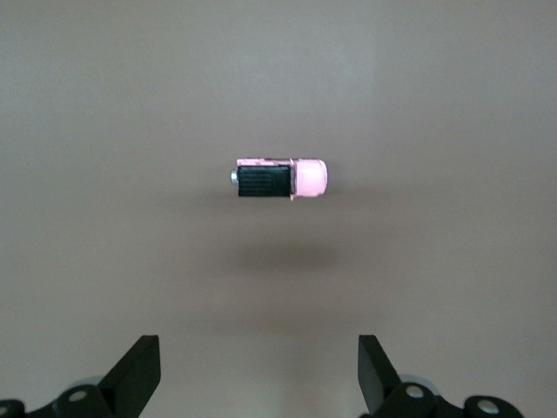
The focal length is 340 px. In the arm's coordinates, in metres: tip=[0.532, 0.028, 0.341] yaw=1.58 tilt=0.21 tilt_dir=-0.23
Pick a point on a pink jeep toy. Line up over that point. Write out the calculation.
Pink jeep toy: at (284, 178)
Going straight down, the gripper lands at: (284, 193)
Offset right in the picture: about -0.001 m
Offset up in the picture: about 0.021 m
Picture right, in the arm's axes = (cos(yaw), sin(yaw)) = (cos(1.58), sin(1.58)) = (-0.009, 1.000)
Picture up, in the arm's axes = (-sin(yaw), cos(yaw)) = (-1.000, -0.009)
Move = offset right * picture right + offset up * picture up = -0.001 * (-0.009, 1.000) + 0.021 * (-1.000, -0.009) = (-0.021, -0.001) m
Goal = tip + move = (0.532, 0.028) + (-0.021, -0.001) = (0.511, 0.027) m
Length of the move = sqrt((-0.021)^2 + (-0.001)^2) = 0.021 m
Lined up to begin with (within 0.02 m)? 0.021 >= 0.02, so no
